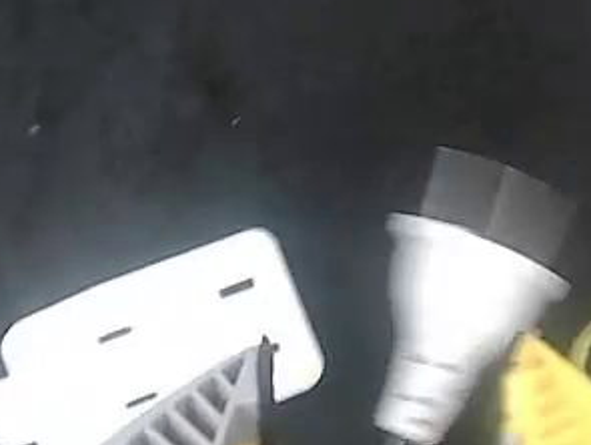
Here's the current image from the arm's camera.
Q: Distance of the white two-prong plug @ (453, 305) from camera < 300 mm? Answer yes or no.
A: yes
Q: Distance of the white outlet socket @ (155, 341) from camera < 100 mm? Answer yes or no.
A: no
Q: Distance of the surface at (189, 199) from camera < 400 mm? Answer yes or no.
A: yes
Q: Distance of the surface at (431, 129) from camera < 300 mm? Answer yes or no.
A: yes
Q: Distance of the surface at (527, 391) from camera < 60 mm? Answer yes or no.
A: no
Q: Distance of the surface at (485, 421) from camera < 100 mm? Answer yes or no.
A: no
